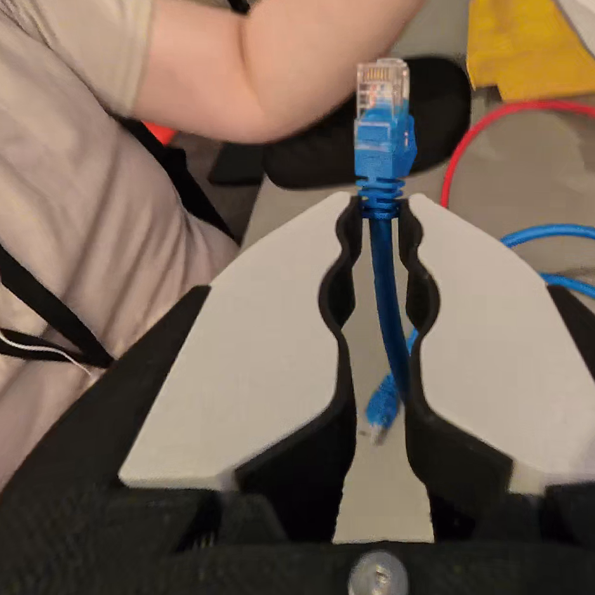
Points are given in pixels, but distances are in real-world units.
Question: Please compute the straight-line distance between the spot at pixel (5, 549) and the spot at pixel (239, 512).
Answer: 25 mm

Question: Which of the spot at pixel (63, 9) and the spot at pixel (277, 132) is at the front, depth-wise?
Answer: The spot at pixel (63, 9)

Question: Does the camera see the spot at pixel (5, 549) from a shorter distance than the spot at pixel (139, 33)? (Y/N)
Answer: Y

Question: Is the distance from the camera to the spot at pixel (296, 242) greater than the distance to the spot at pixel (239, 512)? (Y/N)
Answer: Y

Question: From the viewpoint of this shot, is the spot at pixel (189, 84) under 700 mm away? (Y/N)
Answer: Y

